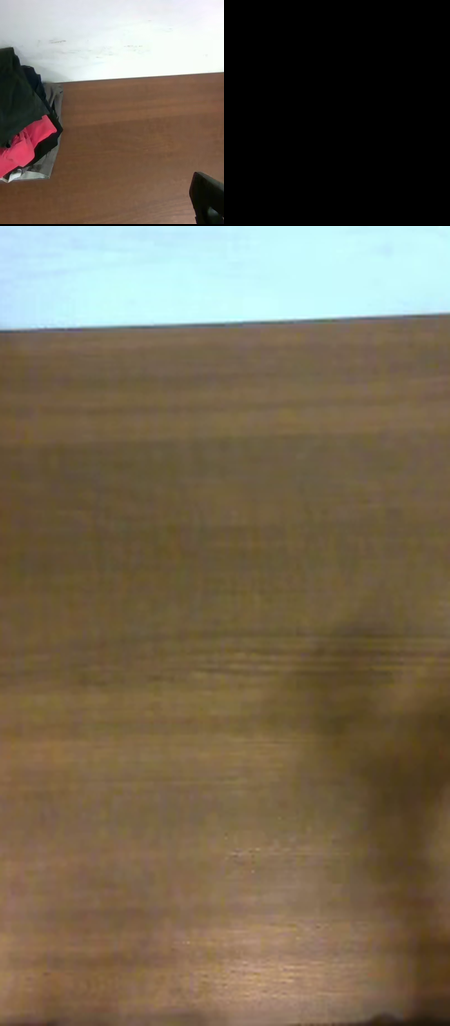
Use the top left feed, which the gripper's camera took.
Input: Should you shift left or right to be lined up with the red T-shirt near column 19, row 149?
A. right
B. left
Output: B. left
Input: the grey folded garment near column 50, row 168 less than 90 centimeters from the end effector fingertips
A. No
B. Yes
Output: B. Yes
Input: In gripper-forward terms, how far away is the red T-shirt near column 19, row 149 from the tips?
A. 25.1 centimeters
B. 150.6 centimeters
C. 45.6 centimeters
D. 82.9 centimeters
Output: A. 25.1 centimeters
